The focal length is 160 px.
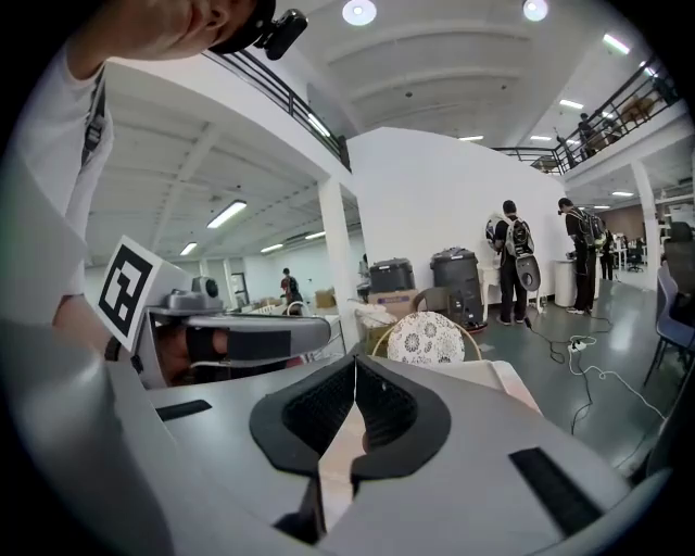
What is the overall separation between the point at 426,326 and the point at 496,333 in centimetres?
151.5

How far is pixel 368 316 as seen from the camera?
1456mm

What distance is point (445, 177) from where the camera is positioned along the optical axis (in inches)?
86.56

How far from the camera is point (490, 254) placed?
2081mm

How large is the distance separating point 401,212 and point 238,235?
14.154ft

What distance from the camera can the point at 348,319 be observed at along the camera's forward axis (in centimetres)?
210.8

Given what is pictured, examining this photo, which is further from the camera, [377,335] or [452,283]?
[452,283]

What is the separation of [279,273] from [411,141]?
542.8cm

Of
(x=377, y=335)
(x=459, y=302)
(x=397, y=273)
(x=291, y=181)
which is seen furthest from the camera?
(x=291, y=181)

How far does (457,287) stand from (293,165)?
232.6cm

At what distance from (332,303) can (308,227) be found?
96.19 inches

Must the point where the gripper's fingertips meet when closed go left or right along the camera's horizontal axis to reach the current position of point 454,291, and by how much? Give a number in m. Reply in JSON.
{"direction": "right", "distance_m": 1.150}

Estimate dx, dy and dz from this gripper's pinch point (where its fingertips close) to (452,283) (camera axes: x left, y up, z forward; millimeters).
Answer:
(-1146, -34, 1635)

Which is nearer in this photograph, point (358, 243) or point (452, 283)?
point (452, 283)

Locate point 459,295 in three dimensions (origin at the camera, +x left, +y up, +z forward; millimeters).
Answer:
(-1187, -218, 1654)

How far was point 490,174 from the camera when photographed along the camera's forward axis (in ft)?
6.314

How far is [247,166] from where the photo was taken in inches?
64.63

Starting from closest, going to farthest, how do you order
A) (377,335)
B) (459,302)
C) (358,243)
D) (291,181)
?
(377,335) → (459,302) → (291,181) → (358,243)

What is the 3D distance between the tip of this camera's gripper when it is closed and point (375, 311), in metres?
1.484

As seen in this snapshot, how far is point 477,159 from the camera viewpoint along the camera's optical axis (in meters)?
1.962

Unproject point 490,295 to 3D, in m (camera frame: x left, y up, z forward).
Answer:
(-2.028, -0.289, 2.028)

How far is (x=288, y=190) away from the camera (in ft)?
8.309

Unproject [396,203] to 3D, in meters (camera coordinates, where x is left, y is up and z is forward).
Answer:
(-0.703, 1.200, 2.525)

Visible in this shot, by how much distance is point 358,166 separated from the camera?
268.7 cm

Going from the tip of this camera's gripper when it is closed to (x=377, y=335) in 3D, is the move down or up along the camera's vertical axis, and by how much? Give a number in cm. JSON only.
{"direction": "down", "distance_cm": 49.0}

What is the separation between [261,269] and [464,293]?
5.985 metres

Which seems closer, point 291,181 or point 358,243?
point 291,181
